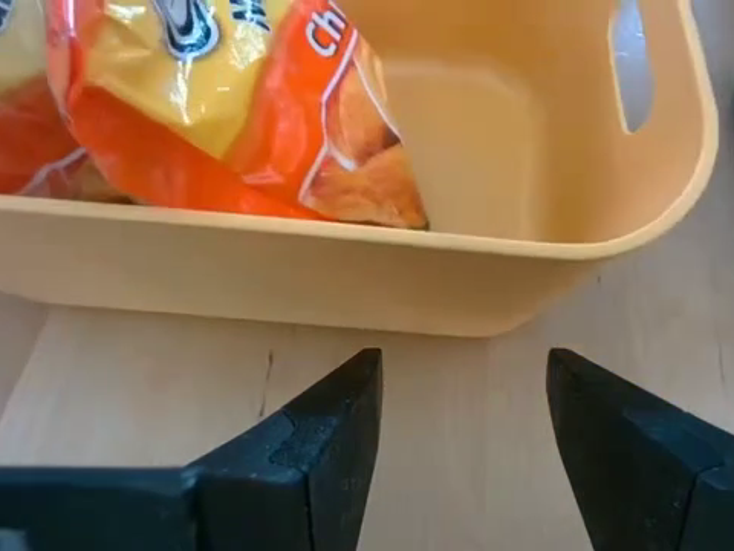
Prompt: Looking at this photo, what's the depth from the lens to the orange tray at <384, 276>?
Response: roughly 10 cm

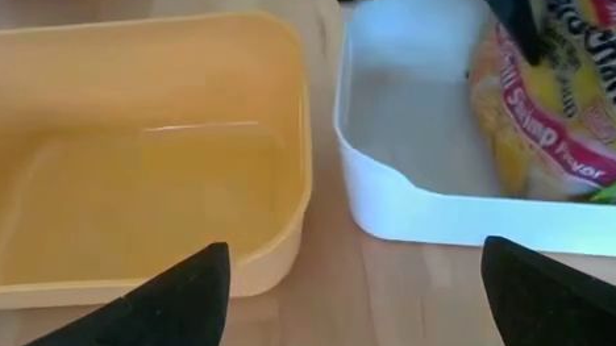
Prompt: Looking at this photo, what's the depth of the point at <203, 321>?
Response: roughly 9 cm

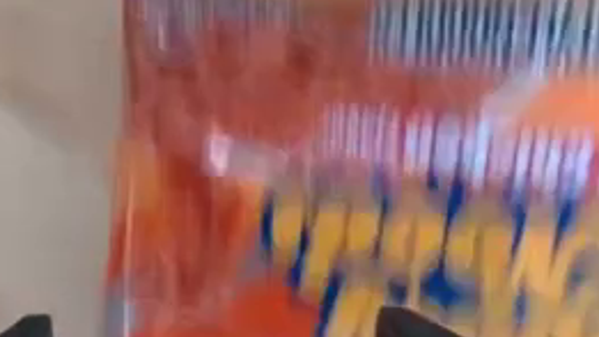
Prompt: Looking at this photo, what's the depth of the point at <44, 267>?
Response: roughly 20 cm

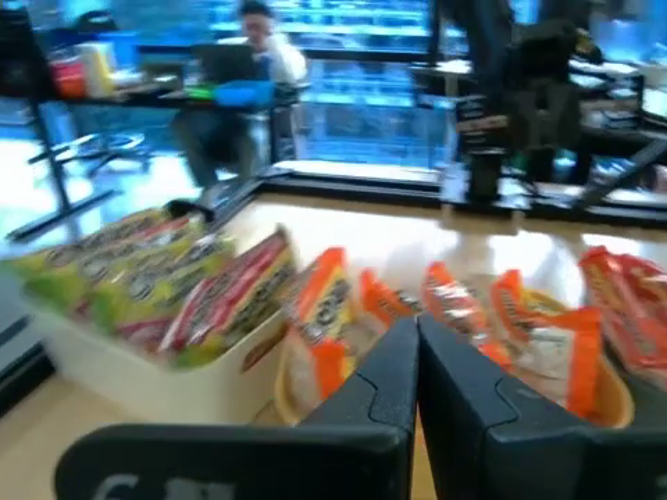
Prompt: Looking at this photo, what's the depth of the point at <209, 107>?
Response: roughly 202 cm

